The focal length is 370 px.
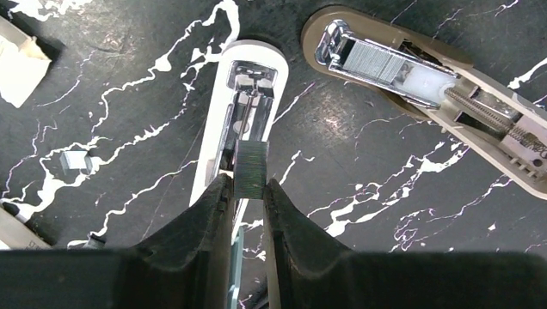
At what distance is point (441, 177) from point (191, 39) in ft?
0.502

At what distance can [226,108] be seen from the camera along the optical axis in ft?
0.547

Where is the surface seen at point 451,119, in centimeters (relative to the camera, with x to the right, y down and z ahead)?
(7.1, -1.4, 15.3)

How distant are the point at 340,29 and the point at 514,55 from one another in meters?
0.086

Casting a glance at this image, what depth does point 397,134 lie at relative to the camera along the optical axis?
191mm

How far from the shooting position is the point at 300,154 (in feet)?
0.638

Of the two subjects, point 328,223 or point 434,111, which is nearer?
point 434,111

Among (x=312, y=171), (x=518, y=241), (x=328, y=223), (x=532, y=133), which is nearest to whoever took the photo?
(x=532, y=133)

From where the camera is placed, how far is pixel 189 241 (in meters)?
0.081

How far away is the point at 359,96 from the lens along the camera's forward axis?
176mm

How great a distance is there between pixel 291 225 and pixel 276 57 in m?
0.081

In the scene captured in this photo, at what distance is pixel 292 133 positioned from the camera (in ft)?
0.611

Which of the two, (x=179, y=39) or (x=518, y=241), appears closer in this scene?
(x=179, y=39)

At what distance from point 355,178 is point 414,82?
2.78 inches

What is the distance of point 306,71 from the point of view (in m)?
0.166

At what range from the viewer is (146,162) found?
190 millimetres

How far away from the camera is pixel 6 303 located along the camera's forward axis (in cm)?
3.0

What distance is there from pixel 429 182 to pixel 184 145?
0.447 ft

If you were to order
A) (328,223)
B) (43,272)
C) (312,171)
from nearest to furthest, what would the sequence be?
(43,272), (312,171), (328,223)

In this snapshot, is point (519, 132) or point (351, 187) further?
point (351, 187)

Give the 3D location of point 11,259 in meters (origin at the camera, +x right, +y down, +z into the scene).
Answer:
(-0.023, 0.009, 0.032)

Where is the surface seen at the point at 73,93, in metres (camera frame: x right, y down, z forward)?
(-0.091, -0.028, 0.163)

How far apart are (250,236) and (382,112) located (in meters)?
0.109
